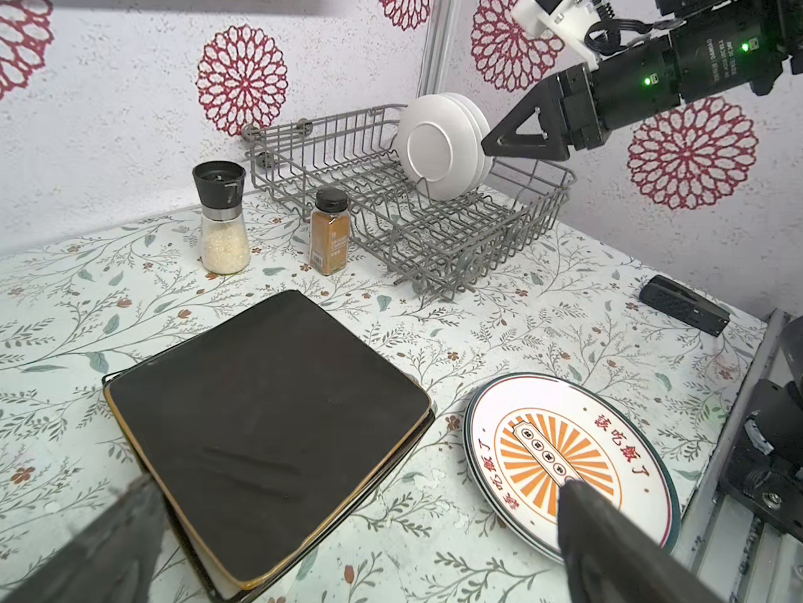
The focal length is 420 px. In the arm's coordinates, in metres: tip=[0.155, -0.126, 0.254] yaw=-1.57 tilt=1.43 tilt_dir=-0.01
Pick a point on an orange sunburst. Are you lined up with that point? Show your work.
Orange sunburst: at (565, 446)
Spot straight below the gripper: below the image
Gap right in the image ≈ 0.220 m
Gap up in the image ≈ 0.184 m
Image right, in the arm's axes = (cos(yaw), sin(yaw)) = (cos(-1.57), sin(-1.57)) = (0.001, -1.000)
Image up, in the arm's axes = (-sin(yaw), cos(yaw)) = (1.000, 0.001)
Move = gap right × image right + gap up × image up = 0.220 × (0.001, -1.000) + 0.184 × (1.000, 0.001) = (0.184, -0.220) m
Target = tip + move = (0.155, -0.126) + (0.184, -0.220) = (0.339, -0.346) m
Length of the move = √(0.184² + (-0.220)²) = 0.287 m
Lined up (within 0.02 m)? 0.287 ≥ 0.02, so no
